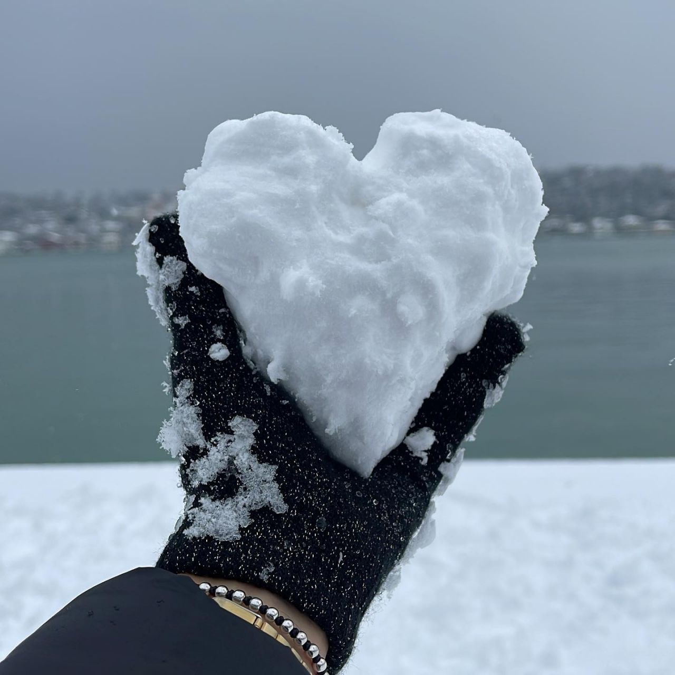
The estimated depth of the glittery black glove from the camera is 0.335 metres.
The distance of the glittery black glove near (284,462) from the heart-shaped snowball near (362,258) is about 0.089 metres.
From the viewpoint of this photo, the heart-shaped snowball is 0.325 metres away.
